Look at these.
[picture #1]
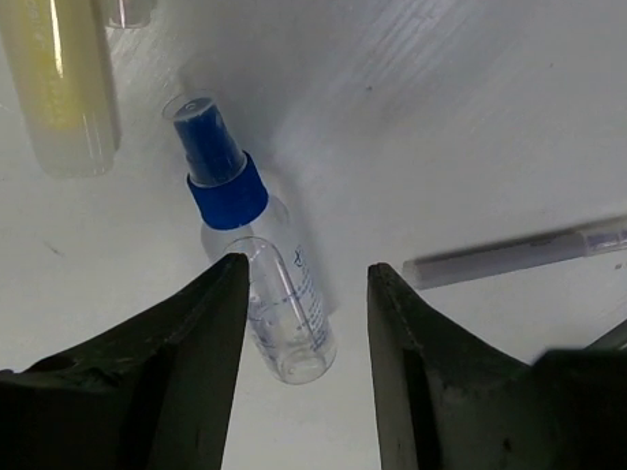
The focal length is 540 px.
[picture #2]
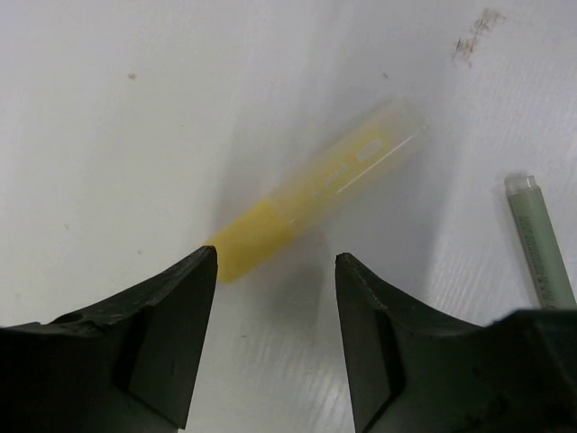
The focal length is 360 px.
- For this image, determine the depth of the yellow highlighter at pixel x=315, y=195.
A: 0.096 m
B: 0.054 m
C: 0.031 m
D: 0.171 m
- D
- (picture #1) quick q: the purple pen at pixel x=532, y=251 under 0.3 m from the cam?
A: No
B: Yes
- B
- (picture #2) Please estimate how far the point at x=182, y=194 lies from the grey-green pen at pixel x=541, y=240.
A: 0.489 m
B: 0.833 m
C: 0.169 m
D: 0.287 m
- C
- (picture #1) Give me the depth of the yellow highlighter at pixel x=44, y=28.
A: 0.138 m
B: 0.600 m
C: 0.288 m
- A
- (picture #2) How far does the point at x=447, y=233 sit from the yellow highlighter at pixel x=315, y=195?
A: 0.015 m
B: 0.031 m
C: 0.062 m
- C
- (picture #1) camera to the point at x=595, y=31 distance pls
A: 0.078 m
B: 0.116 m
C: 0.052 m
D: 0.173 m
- D
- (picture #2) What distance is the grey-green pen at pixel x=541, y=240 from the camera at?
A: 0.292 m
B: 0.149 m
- B
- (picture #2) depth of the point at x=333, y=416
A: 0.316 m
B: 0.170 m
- B
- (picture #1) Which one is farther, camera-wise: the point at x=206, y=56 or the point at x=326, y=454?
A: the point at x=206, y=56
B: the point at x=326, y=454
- B
